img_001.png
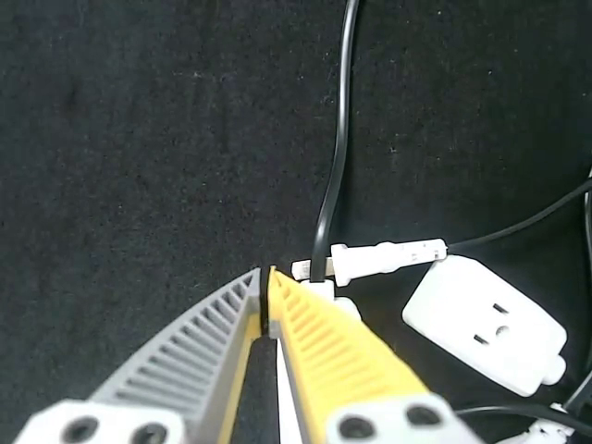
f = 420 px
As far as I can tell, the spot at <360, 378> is 84 mm from the camera.
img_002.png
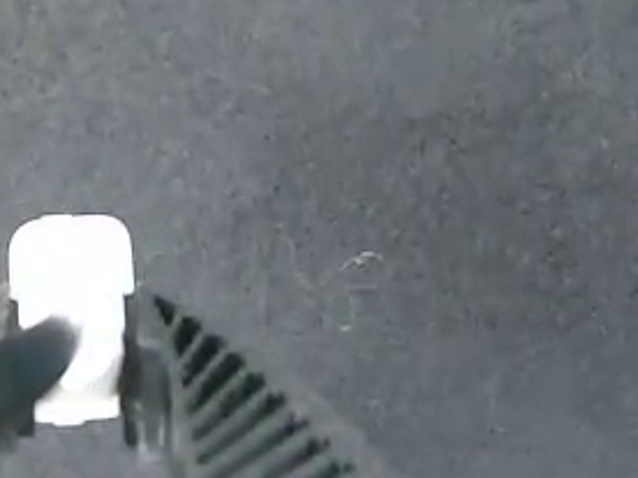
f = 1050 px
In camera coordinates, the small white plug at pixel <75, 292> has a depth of 121 mm.
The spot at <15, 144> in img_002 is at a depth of 184 mm.
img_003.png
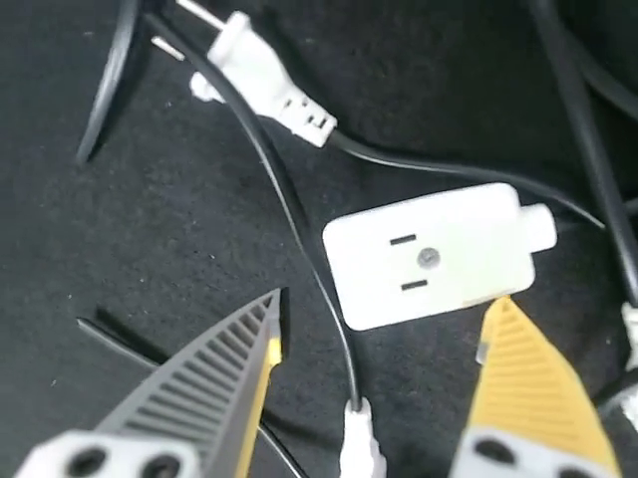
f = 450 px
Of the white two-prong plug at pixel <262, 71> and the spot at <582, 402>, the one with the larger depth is the white two-prong plug at pixel <262, 71>.
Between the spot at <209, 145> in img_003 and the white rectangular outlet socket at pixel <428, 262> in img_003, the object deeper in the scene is the spot at <209, 145> in img_003.
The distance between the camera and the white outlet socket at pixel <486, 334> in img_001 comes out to 135 mm.
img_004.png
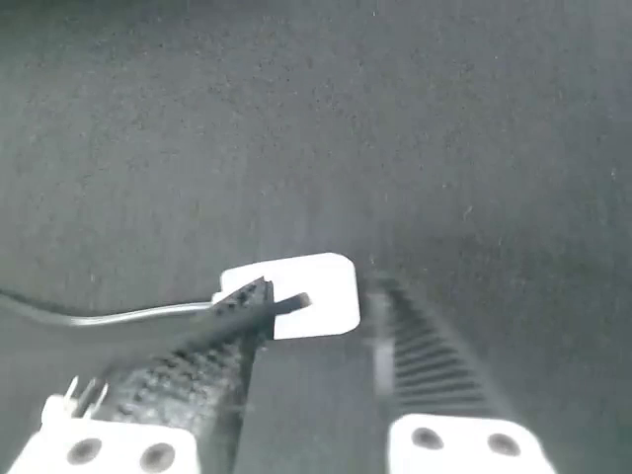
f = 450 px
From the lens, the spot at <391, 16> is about 226 mm away.
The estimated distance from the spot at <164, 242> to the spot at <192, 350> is 127 mm.
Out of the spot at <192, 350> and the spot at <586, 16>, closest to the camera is the spot at <192, 350>.
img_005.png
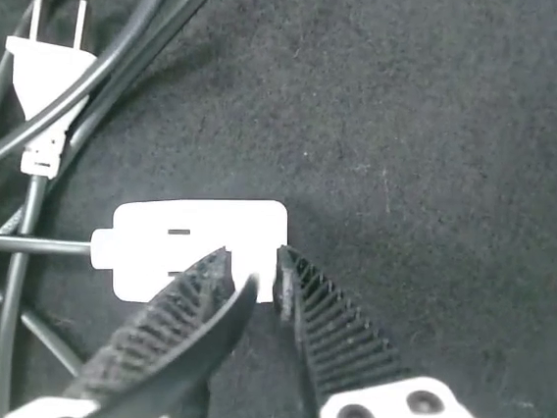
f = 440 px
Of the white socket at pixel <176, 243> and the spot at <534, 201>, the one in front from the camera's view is the white socket at pixel <176, 243>.
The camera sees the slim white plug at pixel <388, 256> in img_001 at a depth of 142 mm.
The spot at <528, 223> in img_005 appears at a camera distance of 142 mm.
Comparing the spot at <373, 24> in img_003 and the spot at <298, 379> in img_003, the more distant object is the spot at <298, 379> in img_003.
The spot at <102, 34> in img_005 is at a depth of 129 mm.
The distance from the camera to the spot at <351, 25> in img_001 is 164 mm.
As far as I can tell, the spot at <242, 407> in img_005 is 143 mm from the camera.
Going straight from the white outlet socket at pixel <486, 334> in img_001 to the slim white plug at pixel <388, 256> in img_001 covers 39 mm.
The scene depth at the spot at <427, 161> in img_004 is 208 mm.
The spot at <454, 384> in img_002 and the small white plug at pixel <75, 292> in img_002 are 82 mm apart.
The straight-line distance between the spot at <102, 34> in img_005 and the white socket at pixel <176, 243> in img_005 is 65 mm.
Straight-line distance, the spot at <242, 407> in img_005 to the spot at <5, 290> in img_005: 79 mm.
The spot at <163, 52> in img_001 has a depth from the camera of 167 mm.
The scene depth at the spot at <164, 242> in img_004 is 212 mm.
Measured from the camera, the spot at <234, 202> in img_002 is 185 mm away.
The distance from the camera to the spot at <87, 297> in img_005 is 136 mm.
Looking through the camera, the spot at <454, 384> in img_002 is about 183 mm away.
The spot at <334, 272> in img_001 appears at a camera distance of 143 mm.
